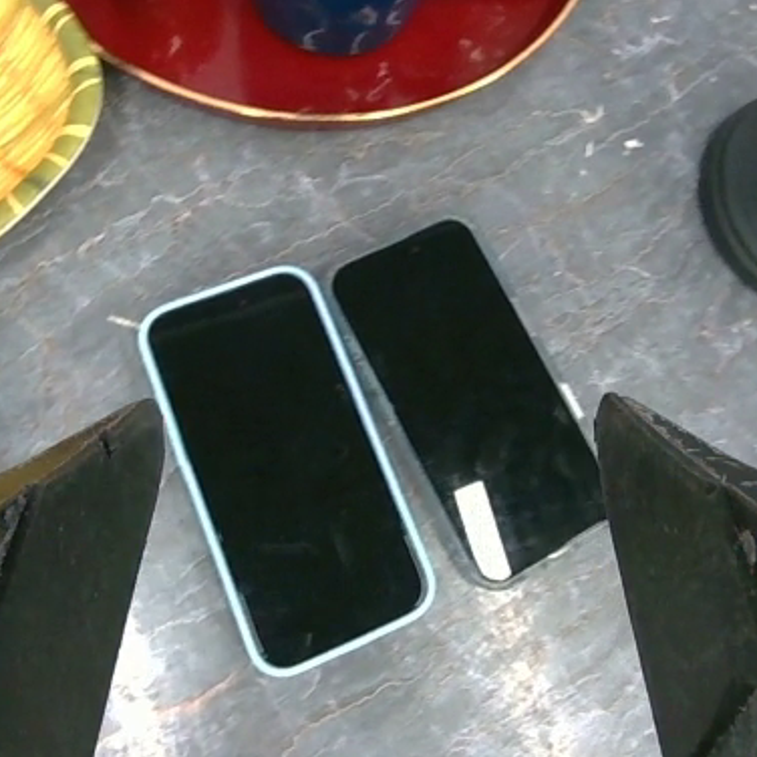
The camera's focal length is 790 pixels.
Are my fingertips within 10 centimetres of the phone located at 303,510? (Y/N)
N

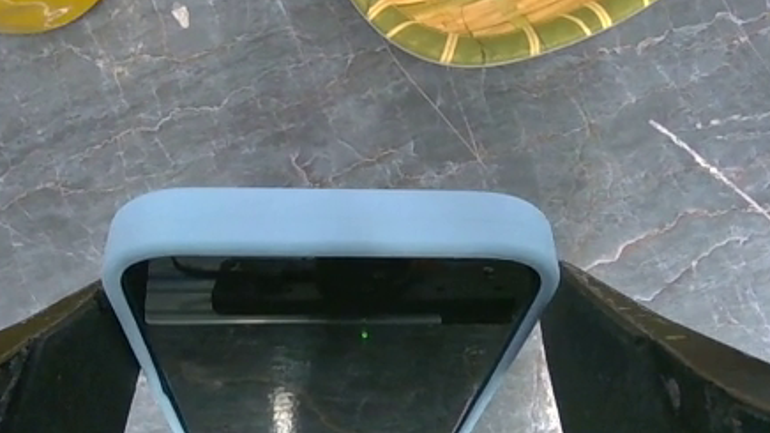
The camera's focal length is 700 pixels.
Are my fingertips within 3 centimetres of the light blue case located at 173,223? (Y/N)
N

